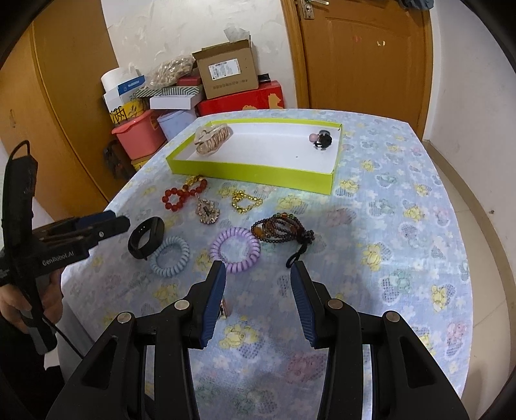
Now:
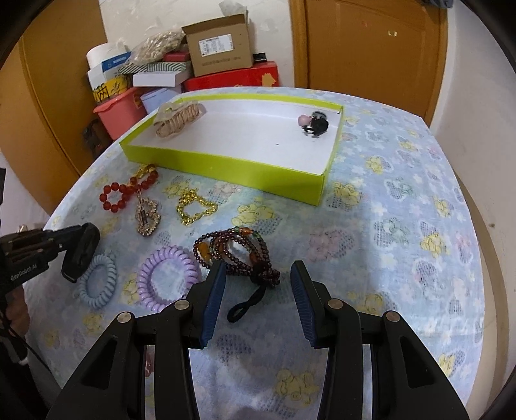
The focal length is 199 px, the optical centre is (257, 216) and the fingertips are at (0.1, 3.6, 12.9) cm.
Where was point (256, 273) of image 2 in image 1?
[299, 234]
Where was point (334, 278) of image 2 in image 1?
[346, 235]
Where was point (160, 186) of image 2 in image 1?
[212, 190]
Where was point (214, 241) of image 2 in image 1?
[265, 224]
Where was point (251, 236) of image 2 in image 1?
[289, 218]
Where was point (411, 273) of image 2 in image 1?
[398, 231]
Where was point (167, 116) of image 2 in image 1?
[205, 137]
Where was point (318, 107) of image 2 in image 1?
[323, 126]
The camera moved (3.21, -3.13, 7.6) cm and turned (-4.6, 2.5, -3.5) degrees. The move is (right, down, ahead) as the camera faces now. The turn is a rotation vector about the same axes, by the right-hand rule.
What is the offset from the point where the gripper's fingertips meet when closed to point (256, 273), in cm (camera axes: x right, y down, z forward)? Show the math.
Match in image 1: (299, 234)
Lens distortion: small
With the camera's turn undone = (299, 234) rotated by (4.6, -2.5, 3.5) degrees = (289, 220)
Disparity in y = 220 - 273 = -53 px
Pixels from centre = 220 - 216 = 4 px
Depth = (focal length * move down - pixels from centre * move ahead) / disparity = (199 * (-3.13) - 4 * 7.6) / (-53) = (-622.87 - 30.4) / (-53) = -653.27 / (-53) = 12.3 cm
Right of the camera = (x - centre x) * depth / focal length = (256 - 257) * 12.3 / 199 = -0.1 cm
Down from the camera = (y - centre y) * depth / focal length = (273 - 216) * 12.3 / 199 = 3.5 cm
Offset = (right, down, depth) - fingertips = (-0.1, 3.5, 12.3) - (0.1, 3.6, 12.9) = (-0.2, -0.1, -0.6) cm
Would closing now pinch that exact spot? yes
